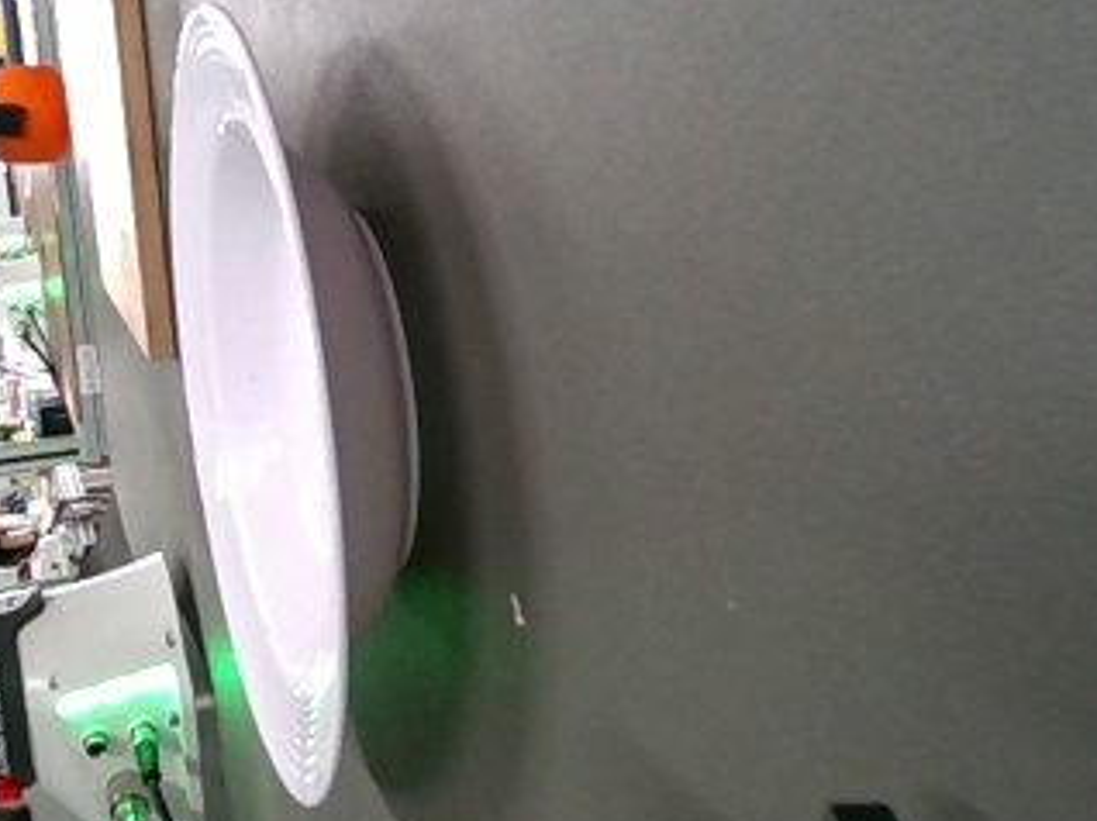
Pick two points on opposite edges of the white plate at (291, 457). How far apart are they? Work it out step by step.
Physical size ≈ 15.0 cm
Edge pixels: (241, 36), (348, 704)
Apparent size = √((348 - 241)² + (704 - 36)²) = 677 px
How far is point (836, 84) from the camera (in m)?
0.156
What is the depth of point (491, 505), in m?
0.286
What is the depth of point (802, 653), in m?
0.178
